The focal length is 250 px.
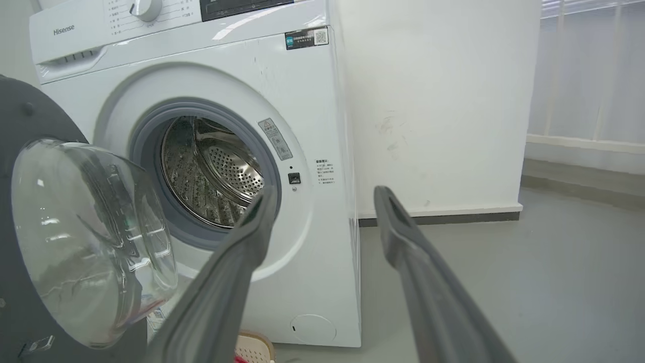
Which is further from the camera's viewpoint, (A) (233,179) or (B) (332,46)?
(A) (233,179)

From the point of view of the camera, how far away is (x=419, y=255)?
7.8 cm

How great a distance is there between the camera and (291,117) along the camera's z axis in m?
0.424

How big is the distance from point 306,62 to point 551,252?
1049 mm

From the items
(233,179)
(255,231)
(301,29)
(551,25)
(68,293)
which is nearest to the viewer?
(255,231)

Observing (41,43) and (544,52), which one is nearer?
(41,43)

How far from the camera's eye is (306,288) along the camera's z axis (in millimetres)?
566

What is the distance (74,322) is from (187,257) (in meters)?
0.337

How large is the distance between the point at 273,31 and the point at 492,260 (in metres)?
0.969

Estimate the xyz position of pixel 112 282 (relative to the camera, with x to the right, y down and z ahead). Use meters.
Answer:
(-0.262, 0.131, 0.309)

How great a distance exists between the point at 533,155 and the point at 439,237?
35.17 inches

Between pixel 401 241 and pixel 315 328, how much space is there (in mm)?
637

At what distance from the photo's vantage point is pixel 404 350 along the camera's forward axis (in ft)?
2.011

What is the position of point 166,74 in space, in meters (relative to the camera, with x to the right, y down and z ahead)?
(-0.279, -0.189, 0.450)

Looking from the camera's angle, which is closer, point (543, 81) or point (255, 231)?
point (255, 231)

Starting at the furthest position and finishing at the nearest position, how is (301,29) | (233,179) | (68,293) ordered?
1. (233,179)
2. (301,29)
3. (68,293)

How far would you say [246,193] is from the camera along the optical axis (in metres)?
0.915

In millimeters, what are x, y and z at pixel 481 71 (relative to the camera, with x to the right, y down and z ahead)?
(573, -379, 869)

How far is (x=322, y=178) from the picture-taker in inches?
17.96

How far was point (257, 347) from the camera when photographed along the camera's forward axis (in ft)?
1.843

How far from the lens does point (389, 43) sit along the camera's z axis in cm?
87.2

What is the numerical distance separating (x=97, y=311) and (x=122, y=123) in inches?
14.73

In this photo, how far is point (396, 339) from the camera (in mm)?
646
